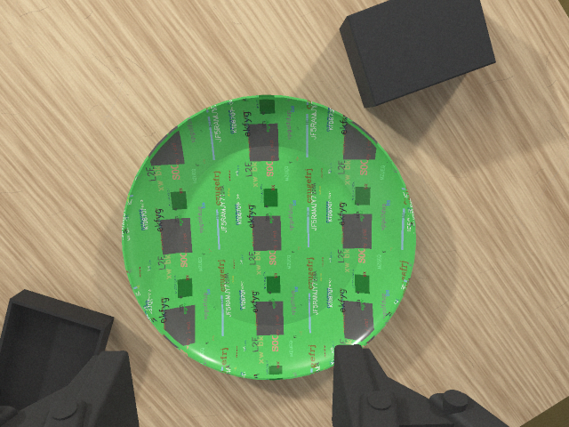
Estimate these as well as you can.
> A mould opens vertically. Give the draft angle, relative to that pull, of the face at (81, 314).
0 deg
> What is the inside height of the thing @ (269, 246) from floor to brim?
1.5 centimetres
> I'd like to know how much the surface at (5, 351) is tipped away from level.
90 deg
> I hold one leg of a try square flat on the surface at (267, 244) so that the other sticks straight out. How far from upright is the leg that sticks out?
0 deg
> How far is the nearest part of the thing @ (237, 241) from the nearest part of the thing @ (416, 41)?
1.0 centimetres
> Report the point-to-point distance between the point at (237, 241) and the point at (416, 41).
14.2 centimetres
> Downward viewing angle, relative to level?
79 deg
